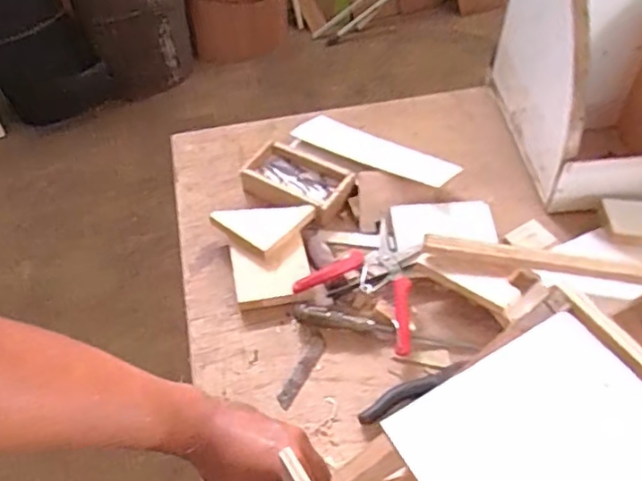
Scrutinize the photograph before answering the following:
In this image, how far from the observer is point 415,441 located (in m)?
0.464

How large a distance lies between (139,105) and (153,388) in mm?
1666

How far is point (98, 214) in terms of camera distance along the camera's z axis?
178.4 centimetres

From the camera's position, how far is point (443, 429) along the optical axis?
0.465m

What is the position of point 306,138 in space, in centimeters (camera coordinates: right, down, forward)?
(-2.1, -15.1, 88.1)

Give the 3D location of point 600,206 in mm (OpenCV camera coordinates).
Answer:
(356, -43, 786)

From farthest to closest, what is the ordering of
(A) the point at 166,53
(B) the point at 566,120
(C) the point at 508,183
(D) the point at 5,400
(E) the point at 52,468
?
1. (A) the point at 166,53
2. (E) the point at 52,468
3. (C) the point at 508,183
4. (B) the point at 566,120
5. (D) the point at 5,400

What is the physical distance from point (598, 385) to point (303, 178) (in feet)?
1.594

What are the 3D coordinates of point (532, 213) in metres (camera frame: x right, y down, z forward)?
(0.282, -0.037, 0.818)

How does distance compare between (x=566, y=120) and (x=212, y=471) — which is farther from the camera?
(x=566, y=120)

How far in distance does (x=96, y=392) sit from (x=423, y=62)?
2055 millimetres

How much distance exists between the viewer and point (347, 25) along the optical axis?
89.62 inches

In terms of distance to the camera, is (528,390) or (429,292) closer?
(528,390)

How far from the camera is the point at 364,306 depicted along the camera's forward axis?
2.375 feet

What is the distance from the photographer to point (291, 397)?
65.2cm

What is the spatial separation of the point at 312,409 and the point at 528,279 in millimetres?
286

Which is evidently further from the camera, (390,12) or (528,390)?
(390,12)

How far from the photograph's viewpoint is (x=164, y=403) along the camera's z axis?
0.463 metres

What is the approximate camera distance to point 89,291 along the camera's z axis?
161.7 cm

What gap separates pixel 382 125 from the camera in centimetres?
91.9

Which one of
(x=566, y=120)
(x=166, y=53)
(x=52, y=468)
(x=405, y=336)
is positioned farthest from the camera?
(x=166, y=53)

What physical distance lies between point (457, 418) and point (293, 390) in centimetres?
23.7

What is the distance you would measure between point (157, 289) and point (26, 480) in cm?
55.7
